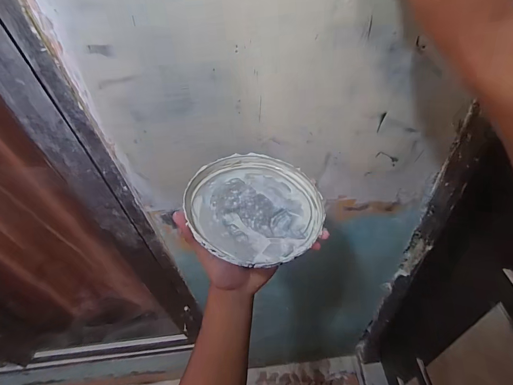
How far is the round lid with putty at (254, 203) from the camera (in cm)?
33.8
